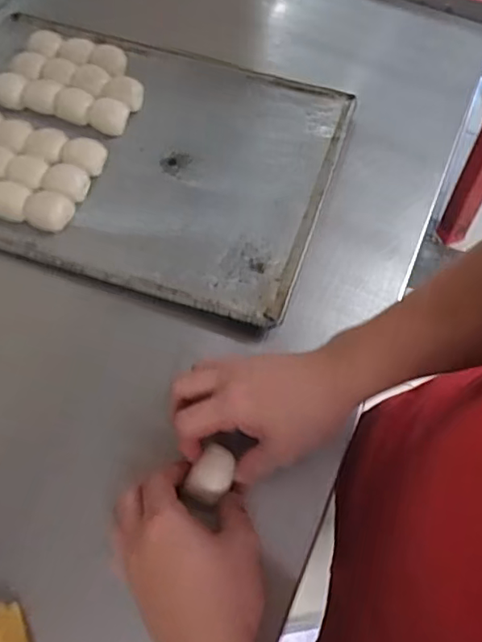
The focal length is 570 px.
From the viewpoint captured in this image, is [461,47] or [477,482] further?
[461,47]

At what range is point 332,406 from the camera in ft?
1.32

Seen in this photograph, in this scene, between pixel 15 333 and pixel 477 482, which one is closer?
pixel 477 482

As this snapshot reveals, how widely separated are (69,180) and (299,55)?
1.161 feet

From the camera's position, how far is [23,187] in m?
0.58

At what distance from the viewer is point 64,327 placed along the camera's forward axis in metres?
0.57

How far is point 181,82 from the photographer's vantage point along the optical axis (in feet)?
2.22

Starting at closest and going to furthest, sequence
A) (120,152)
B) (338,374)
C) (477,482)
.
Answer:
(477,482) < (338,374) < (120,152)

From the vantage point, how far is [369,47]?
28.94 inches

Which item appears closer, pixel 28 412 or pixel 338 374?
pixel 338 374

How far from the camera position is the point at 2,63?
0.71 meters

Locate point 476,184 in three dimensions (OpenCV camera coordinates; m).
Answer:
(0.629, -0.364, 1.479)

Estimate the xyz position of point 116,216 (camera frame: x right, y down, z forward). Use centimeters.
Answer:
(-12.9, -10.9, 58.6)

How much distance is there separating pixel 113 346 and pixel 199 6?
0.57 metres

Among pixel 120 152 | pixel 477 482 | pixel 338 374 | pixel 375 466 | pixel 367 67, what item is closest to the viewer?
pixel 477 482

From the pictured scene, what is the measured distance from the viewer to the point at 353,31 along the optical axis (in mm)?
745

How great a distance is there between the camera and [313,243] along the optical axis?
567mm

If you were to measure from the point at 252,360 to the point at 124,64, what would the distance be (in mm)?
433

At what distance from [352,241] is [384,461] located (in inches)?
8.57

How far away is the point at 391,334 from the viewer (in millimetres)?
389

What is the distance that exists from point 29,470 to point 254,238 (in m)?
0.30

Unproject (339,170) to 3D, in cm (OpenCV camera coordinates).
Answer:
(10.8, -16.5, 60.9)

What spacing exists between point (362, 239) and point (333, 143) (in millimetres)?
126
